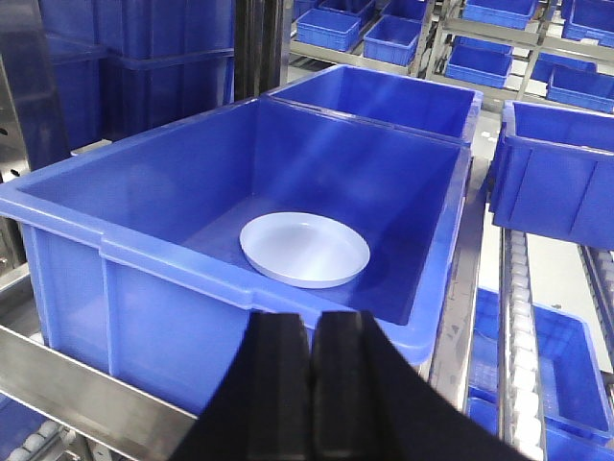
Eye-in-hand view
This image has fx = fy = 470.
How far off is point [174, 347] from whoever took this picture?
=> 38.6 centimeters.
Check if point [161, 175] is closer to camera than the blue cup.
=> I don't see any blue cup in this image.
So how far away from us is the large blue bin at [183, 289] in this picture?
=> It's 34.9 centimeters away.
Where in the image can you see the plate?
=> [304, 248]
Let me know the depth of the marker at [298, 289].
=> I don't see any marker in this image.
